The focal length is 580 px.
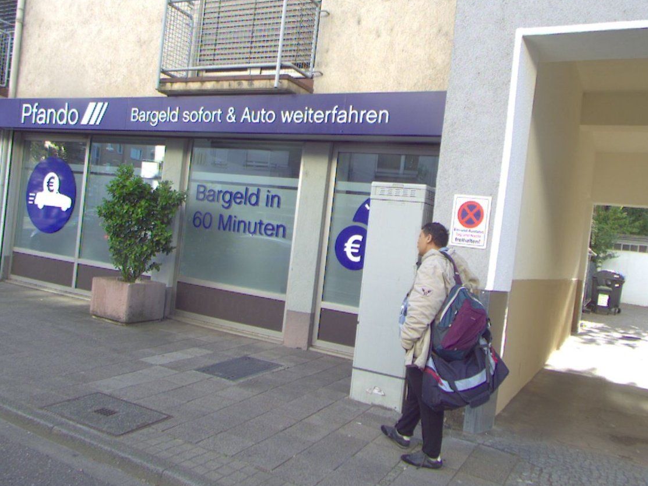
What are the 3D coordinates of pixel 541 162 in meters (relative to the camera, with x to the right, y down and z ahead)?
(2.27, -0.80, 6.03)

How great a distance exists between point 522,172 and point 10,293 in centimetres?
756

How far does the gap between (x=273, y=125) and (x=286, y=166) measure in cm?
365

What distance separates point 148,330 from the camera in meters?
7.11

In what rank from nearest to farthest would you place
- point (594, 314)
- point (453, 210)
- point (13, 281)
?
point (453, 210)
point (13, 281)
point (594, 314)

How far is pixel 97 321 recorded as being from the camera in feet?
23.9

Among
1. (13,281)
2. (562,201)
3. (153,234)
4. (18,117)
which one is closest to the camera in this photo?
(153,234)

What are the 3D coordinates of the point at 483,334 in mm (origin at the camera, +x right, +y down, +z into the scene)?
(998, 548, 3595)

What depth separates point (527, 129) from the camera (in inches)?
186

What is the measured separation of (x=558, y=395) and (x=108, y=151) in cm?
894

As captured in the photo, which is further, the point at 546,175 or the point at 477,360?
the point at 546,175

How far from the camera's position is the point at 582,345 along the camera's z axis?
11.3 meters

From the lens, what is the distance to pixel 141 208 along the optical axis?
7148mm

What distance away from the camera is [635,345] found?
488 inches

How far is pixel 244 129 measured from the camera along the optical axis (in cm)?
685

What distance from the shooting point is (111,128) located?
7905 millimetres

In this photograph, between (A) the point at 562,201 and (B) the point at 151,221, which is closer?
(B) the point at 151,221

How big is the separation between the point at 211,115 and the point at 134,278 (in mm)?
2276

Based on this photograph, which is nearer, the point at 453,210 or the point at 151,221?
the point at 453,210

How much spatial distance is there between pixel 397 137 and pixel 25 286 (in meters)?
6.80

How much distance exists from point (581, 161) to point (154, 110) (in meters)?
7.33

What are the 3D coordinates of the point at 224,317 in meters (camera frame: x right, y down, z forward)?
(-1.30, 0.95, 7.52)

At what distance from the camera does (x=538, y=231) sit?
6294 millimetres
